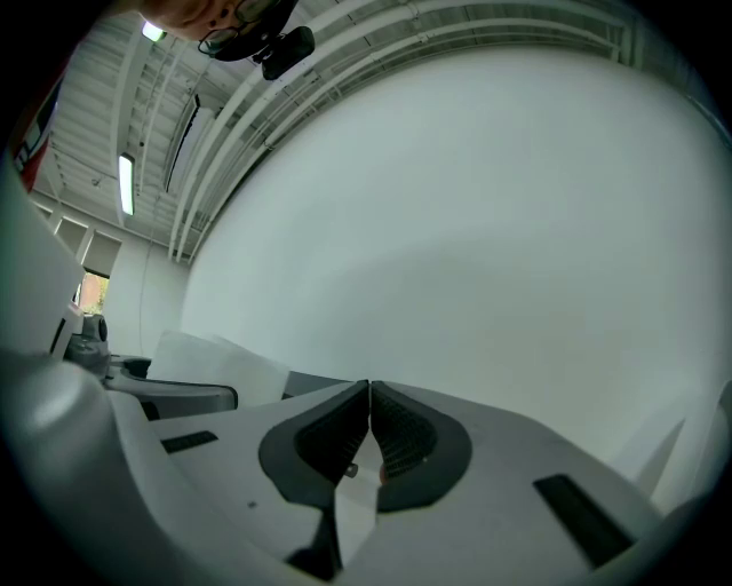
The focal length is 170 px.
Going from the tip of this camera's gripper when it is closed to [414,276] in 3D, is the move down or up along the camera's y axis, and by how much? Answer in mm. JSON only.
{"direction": "up", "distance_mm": 75}

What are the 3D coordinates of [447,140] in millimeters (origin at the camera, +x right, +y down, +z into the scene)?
(144, -277, 233)

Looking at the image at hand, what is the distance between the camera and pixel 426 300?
20.0 cm

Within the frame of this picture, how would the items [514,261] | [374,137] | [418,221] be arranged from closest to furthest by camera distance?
[514,261]
[418,221]
[374,137]

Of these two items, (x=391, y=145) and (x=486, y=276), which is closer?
(x=486, y=276)

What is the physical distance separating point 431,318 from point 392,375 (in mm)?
84

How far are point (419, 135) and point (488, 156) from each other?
0.490 feet

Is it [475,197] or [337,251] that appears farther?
[337,251]

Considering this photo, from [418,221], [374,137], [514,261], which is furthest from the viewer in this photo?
[374,137]

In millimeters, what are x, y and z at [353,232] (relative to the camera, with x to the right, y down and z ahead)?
(-23, -104, 285)

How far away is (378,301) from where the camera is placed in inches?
9.14

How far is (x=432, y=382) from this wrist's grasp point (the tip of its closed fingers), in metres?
0.115

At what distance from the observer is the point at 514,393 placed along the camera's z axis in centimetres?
13.0

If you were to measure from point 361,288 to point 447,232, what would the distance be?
0.140 m

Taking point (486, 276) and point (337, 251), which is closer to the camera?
point (486, 276)

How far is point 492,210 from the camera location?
0.590 ft

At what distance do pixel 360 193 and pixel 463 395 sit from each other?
351 mm

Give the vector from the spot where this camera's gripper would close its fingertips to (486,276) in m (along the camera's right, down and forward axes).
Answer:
(0.141, -0.073, 0.065)

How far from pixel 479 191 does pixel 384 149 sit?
227mm

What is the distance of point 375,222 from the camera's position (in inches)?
10.47

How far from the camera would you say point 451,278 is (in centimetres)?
19.1

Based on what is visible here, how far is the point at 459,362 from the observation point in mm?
167

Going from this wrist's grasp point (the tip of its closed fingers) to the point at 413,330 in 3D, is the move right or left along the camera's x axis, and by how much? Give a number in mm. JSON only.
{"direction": "right", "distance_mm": 62}

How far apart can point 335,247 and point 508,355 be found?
293mm

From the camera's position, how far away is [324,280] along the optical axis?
0.965 ft

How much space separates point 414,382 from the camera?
0.185 meters

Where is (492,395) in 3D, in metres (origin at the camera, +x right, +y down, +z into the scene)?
(0.130, 0.106, 0.141)
